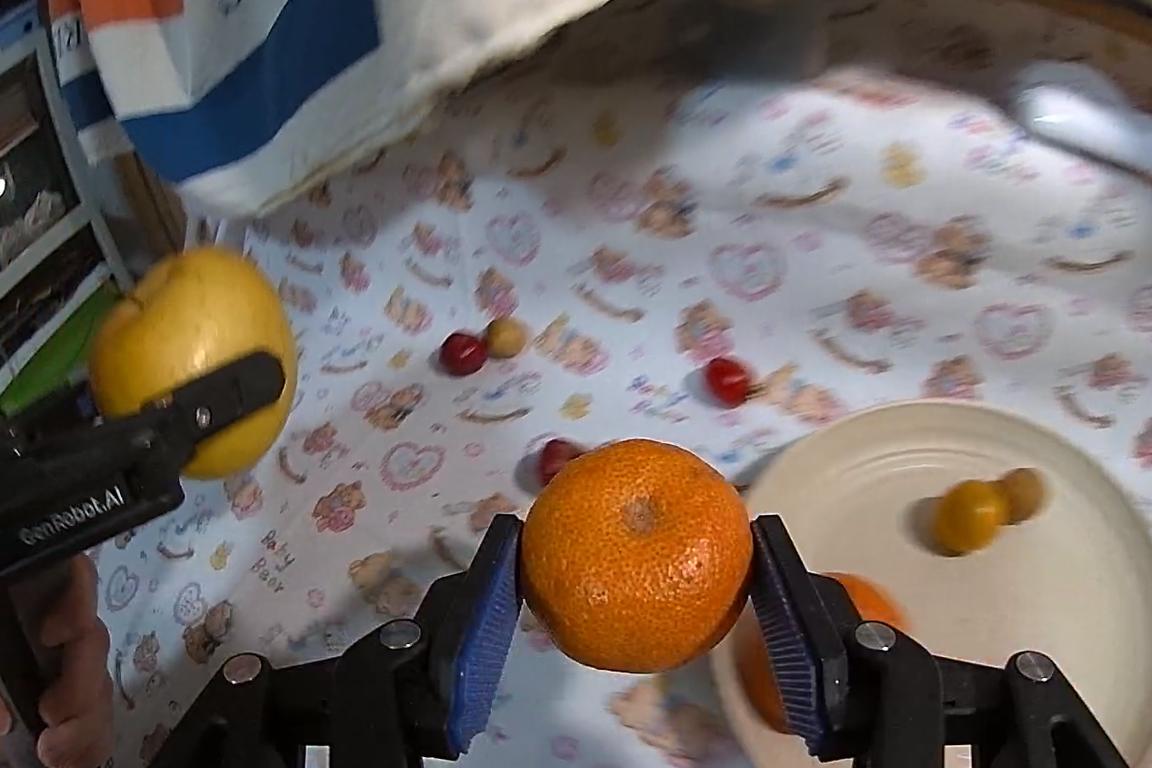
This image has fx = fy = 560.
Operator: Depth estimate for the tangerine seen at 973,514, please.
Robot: 7.2 inches.
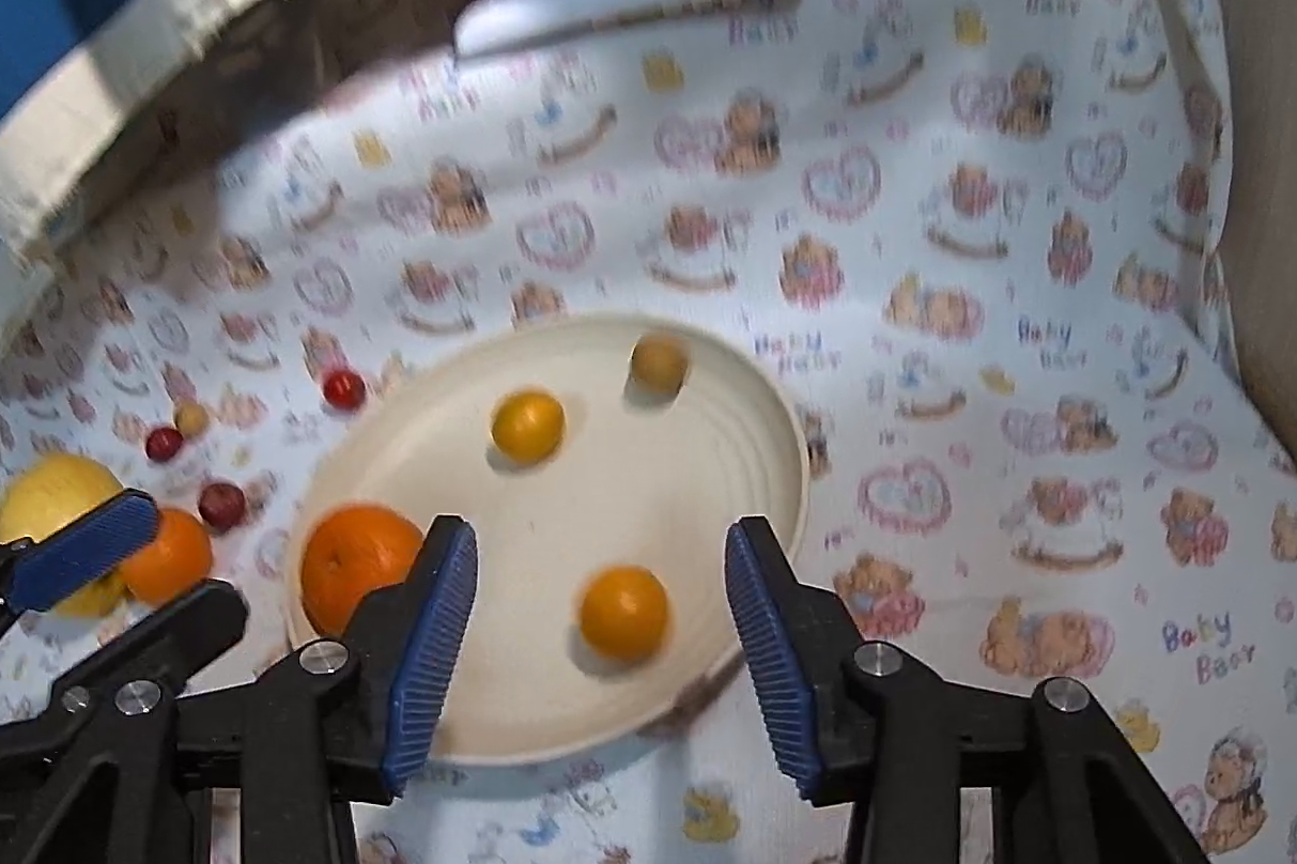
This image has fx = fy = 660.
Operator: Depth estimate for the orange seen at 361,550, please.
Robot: 7.8 inches.
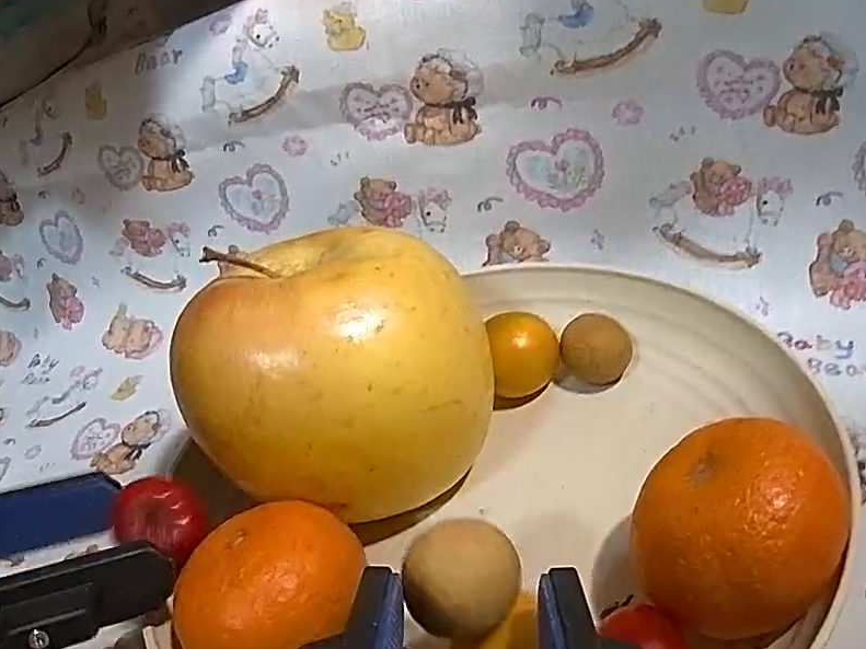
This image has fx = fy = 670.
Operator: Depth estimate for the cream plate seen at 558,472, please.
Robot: 7.7 inches.
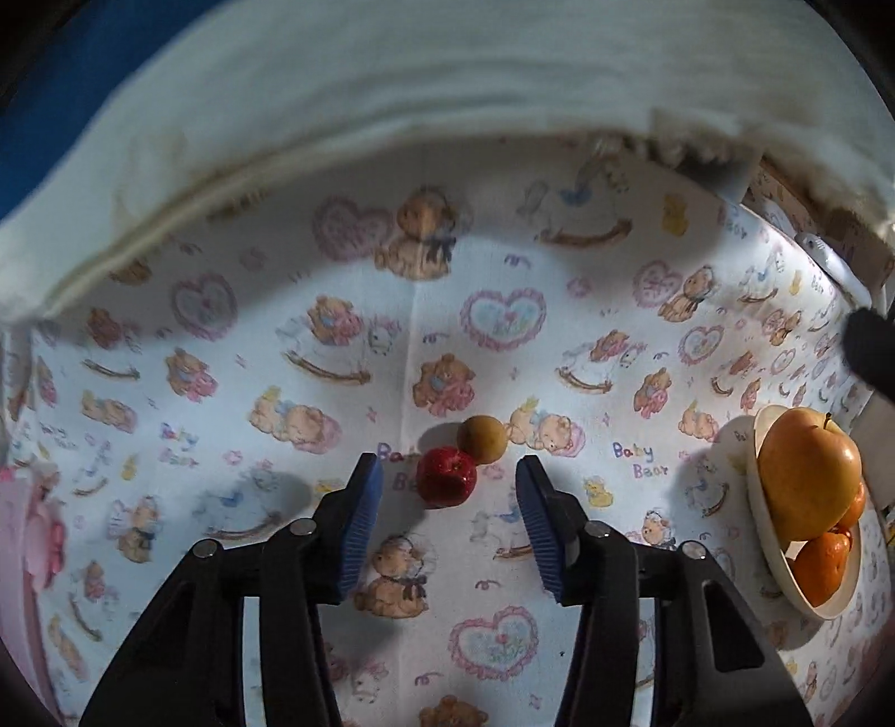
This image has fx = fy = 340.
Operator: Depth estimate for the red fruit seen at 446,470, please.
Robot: 5.5 inches.
